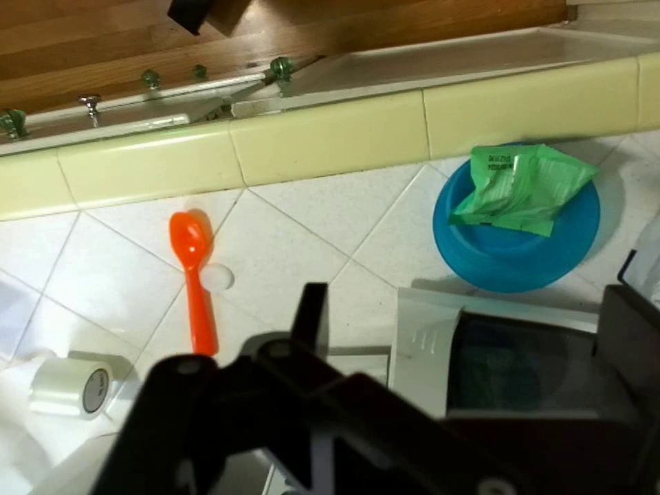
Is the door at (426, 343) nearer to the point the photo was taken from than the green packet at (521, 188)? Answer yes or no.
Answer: no
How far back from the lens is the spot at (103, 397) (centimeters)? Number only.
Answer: 54.4
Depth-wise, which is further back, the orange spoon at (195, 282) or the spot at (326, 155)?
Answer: orange spoon at (195, 282)
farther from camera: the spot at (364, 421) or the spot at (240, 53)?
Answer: spot at (240, 53)
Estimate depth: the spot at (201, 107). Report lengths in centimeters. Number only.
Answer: 51.6
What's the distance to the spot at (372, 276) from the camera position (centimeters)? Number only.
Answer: 45.6
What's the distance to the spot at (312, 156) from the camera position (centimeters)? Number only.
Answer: 41.2
